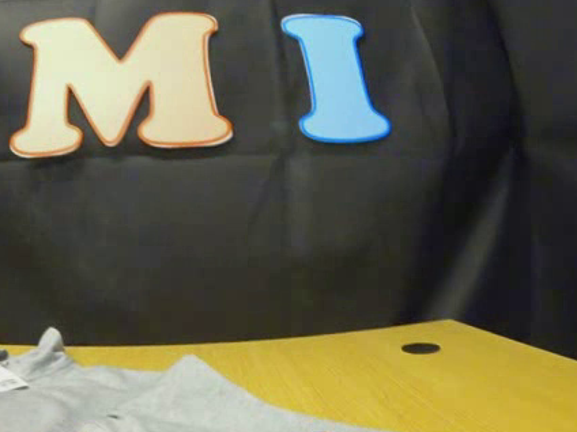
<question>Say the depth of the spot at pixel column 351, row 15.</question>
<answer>It's 820 millimetres away.</answer>
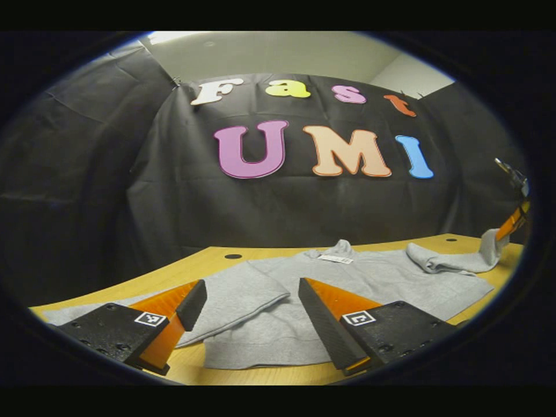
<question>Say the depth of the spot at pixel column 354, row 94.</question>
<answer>It's 785 millimetres away.</answer>
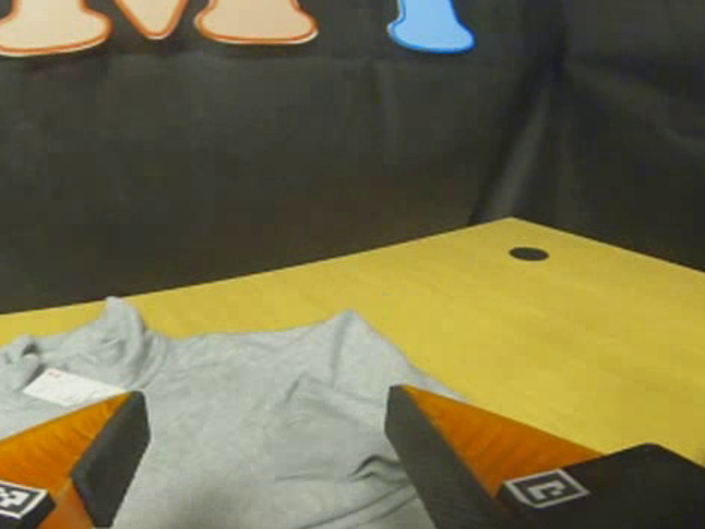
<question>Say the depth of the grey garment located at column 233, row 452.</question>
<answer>It's 289 millimetres away.</answer>
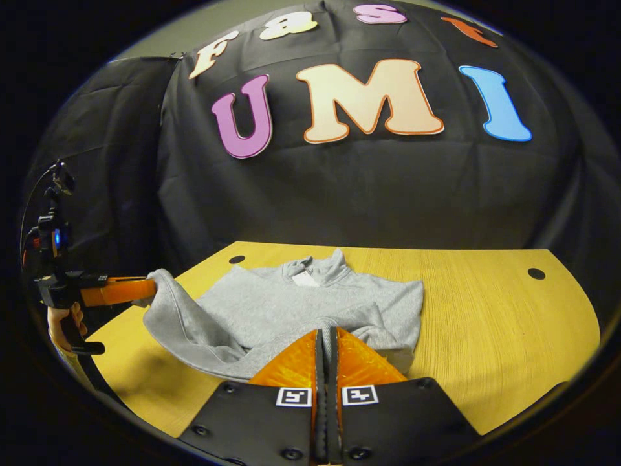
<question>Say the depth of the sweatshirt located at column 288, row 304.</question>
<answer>It's 374 millimetres away.</answer>
